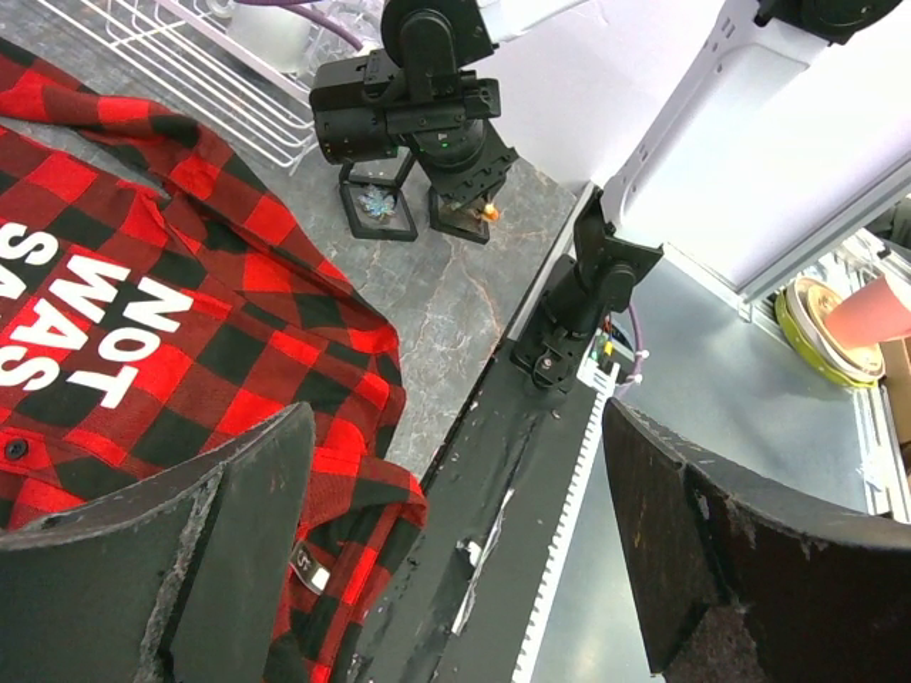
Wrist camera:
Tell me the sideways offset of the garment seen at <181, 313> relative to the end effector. Left: 8.1 inches
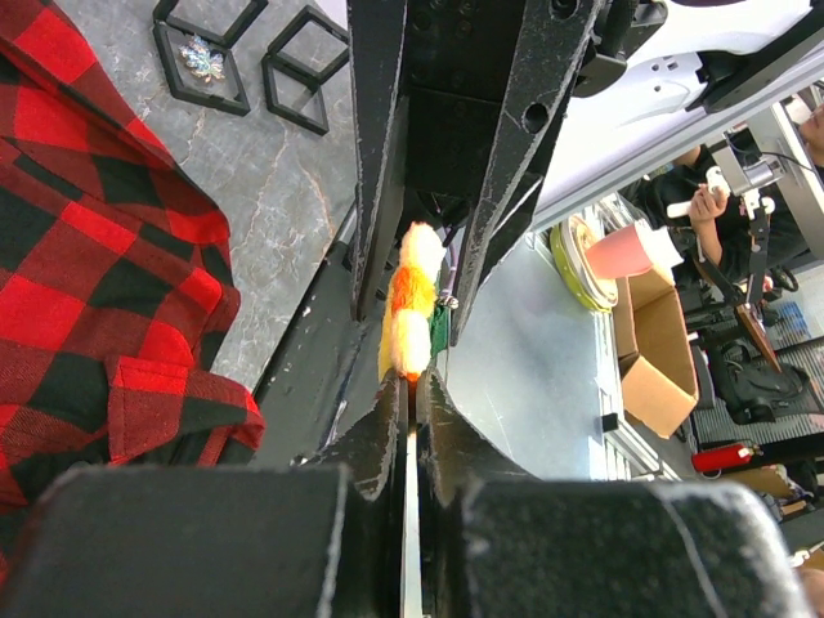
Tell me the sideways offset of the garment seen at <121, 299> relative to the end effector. Left: 7.0 inches
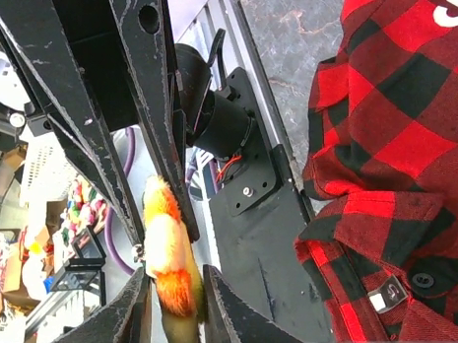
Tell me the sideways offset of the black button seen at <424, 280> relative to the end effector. Right: 6.0 inches
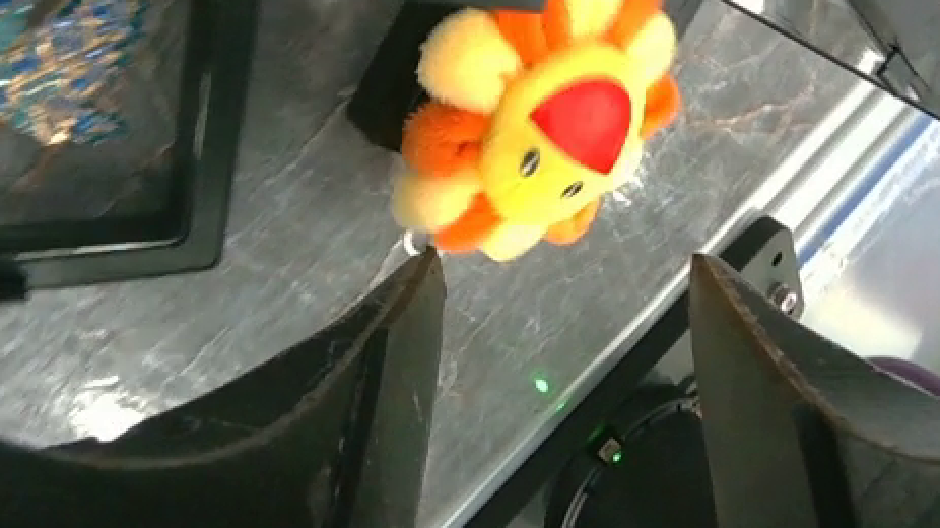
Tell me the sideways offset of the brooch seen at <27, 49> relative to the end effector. Left: 2.7 inches
